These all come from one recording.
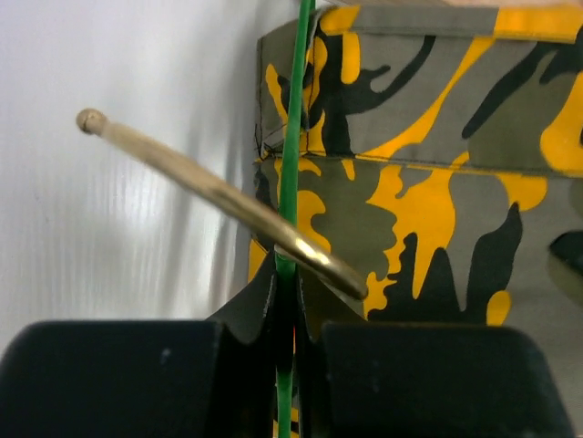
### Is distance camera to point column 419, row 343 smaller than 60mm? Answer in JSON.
{"estimate": true}

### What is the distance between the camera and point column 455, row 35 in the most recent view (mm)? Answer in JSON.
{"estimate_mm": 190}

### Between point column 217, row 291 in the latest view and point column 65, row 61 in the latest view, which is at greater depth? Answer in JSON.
{"estimate": "point column 217, row 291 in the latest view"}

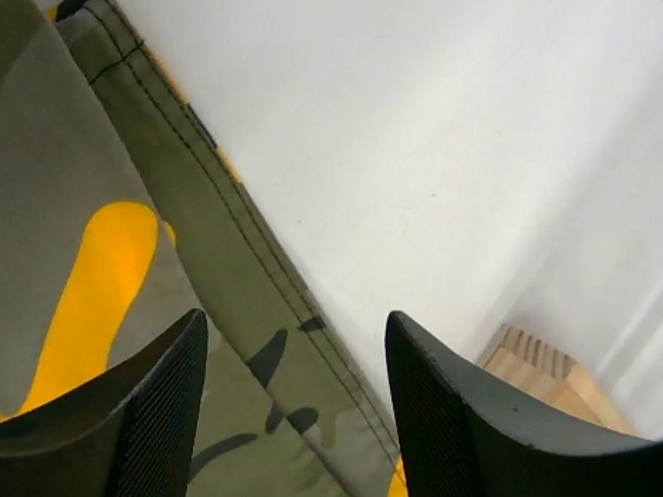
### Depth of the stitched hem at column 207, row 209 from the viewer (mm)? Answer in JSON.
{"estimate_mm": 210}

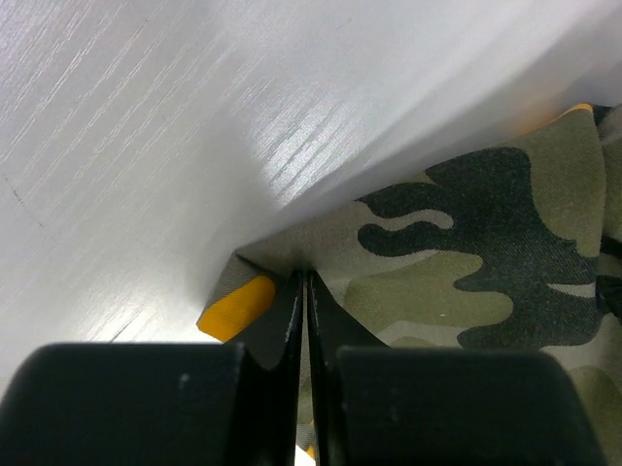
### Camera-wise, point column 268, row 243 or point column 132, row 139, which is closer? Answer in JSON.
{"estimate": "point column 132, row 139"}

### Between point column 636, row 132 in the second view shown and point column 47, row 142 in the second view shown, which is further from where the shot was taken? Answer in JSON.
{"estimate": "point column 636, row 132 in the second view shown"}

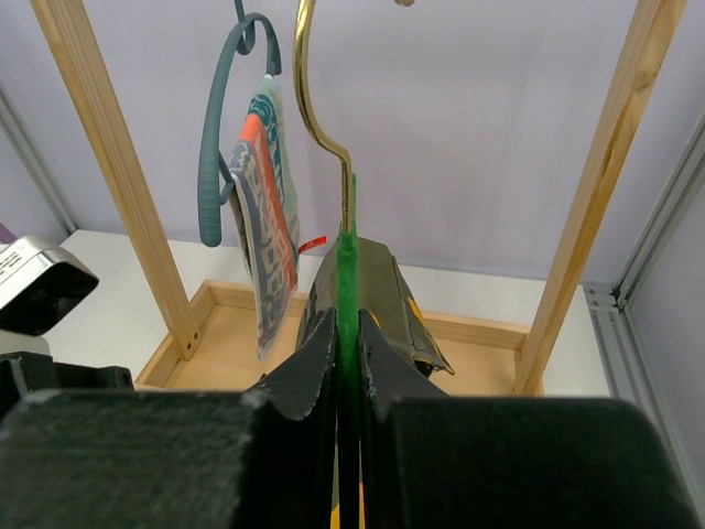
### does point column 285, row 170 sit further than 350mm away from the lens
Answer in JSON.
{"estimate": true}

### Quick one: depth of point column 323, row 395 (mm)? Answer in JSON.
{"estimate_mm": 82}

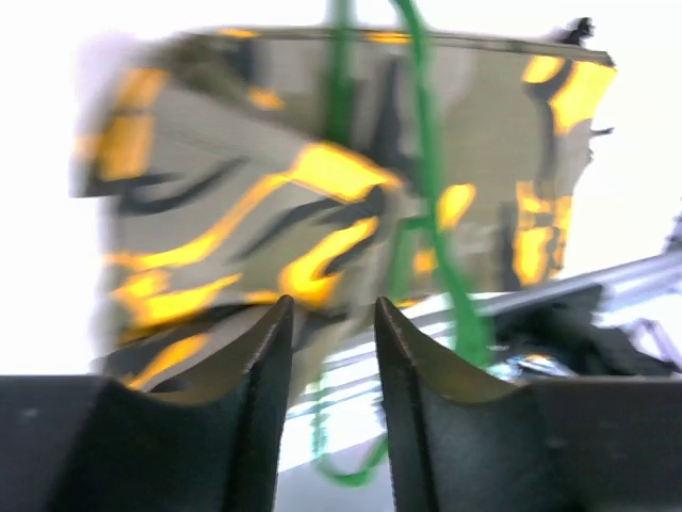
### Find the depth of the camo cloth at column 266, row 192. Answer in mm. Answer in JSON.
{"estimate_mm": 217}

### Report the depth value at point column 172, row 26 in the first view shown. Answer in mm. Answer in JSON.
{"estimate_mm": 222}

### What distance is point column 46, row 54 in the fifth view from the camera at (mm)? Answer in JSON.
{"estimate_mm": 206}

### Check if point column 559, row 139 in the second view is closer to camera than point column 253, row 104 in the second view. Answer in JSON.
{"estimate": false}

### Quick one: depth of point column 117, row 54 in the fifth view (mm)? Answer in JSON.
{"estimate_mm": 218}

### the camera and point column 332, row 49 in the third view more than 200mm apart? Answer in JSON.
{"estimate": false}

